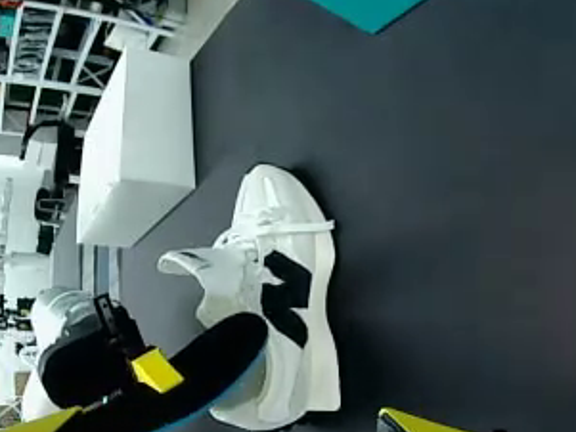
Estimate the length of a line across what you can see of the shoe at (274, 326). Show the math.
Real size ≈ 21.9 cm
Edge pixels: (233, 213), (306, 411)
Apparent size = √((306 − 233)² + (411 − 213)²) = 211 px
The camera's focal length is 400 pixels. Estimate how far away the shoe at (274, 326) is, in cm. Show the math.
Distance = focal length × real size ÷ apparent size = 400 × 21.9 ÷ 211 = 41.5 cm
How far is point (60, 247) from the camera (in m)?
2.279
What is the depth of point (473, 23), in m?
0.257
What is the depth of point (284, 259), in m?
0.396
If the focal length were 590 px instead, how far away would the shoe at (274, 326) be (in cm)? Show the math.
Distance = focal length × real size ÷ apparent size = 590 × 21.9 ÷ 211 = 61.2 cm
